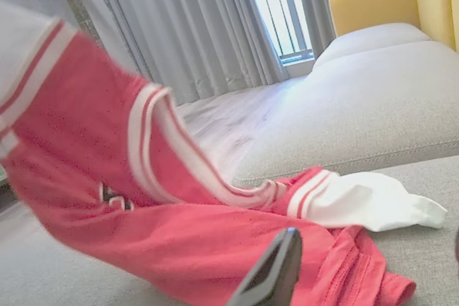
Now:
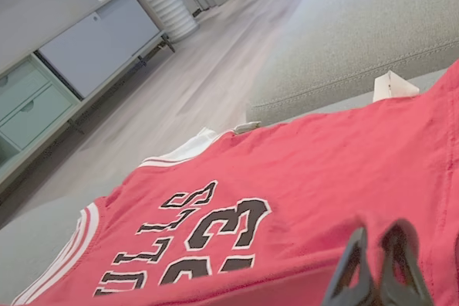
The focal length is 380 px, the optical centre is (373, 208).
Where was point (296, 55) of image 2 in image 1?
[288, 142]
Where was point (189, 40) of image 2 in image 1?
hidden
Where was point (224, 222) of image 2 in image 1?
hidden
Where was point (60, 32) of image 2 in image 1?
hidden
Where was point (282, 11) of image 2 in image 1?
[241, 119]
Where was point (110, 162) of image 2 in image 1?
[27, 237]
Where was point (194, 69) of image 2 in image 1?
hidden
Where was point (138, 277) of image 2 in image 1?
hidden
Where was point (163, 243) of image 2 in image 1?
hidden
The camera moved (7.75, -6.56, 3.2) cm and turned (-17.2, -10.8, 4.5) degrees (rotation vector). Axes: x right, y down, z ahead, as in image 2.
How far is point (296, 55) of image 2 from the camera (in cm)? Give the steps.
Match in image 1: (288, 142)
Lens distortion: small
Corrected for the turn = (288, 142) rotated by (17.2, 10.8, -4.5) degrees = (347, 22)
Shift in x = 347 - 296 = 51 px
Pixels from centre = 347 - 373 = -26 px
Depth = (focal length * move right - pixels from centre * move ahead) / shift = (380 * 7.75 - (-26) * 3.2) / 51 = (2945 - (-83.2)) / 51 = 3028.2 / 51 = 59.4 cm
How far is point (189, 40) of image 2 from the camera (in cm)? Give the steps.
Match in image 1: hidden, so can't triangulate
Depth ≈ 289.5 cm
